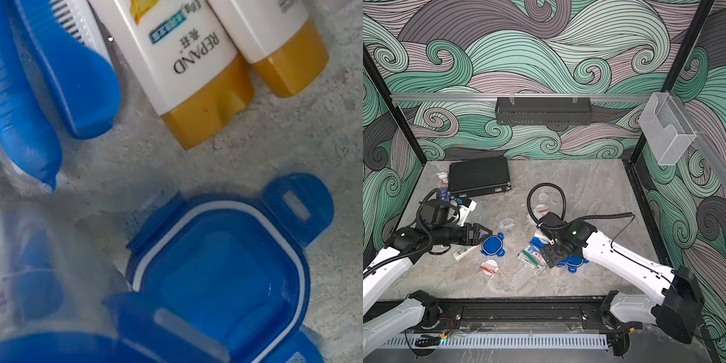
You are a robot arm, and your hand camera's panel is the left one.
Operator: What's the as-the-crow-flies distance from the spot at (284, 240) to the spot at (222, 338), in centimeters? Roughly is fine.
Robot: approximately 5 cm
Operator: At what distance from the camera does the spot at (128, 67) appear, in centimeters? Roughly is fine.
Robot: approximately 21 cm
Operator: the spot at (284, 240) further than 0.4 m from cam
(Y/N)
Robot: N
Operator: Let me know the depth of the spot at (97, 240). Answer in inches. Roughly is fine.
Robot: approximately 9 in
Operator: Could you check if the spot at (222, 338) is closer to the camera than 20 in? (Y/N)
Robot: Y
